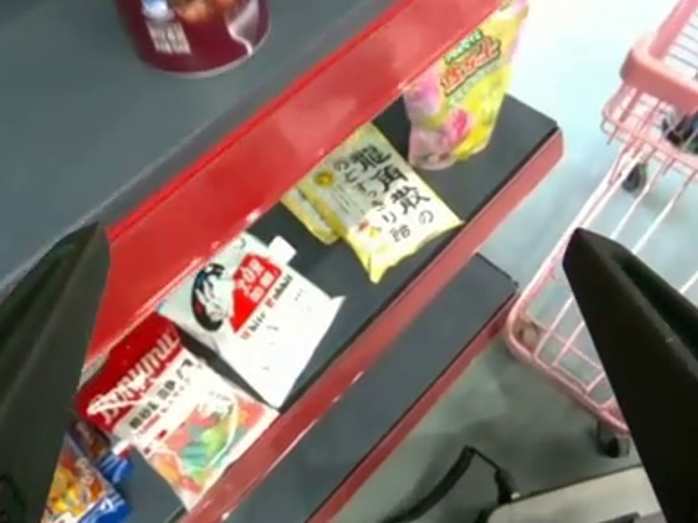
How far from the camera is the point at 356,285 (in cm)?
67.3

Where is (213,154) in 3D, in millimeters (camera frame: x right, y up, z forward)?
(-58, 46, 251)

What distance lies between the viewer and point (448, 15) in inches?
12.26

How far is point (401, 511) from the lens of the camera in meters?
1.01

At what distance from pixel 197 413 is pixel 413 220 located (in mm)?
320

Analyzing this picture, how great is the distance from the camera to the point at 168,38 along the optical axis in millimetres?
234

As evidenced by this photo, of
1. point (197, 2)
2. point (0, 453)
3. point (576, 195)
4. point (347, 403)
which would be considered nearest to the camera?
point (0, 453)

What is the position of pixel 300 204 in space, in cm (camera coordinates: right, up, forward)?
(-5.8, 6.7, 70.4)

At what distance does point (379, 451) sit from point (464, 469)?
6.08 inches

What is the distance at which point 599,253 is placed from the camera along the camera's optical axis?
11.6cm

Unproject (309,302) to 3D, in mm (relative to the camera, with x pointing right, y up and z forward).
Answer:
(-43, -45, 638)

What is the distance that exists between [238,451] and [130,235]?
403 millimetres

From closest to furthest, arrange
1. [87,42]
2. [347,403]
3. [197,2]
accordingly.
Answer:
[197,2] → [87,42] → [347,403]

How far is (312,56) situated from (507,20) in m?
0.45

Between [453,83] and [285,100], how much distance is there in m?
0.43

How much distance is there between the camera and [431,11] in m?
0.30

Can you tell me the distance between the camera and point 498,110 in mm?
780

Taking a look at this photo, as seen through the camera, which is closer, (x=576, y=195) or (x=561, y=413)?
(x=561, y=413)

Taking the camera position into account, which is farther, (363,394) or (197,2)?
(363,394)

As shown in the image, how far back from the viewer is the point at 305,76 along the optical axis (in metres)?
0.27

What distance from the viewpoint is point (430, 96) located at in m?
0.65

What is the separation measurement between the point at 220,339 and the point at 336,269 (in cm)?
15.7

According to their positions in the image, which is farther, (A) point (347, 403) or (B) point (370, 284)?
(A) point (347, 403)
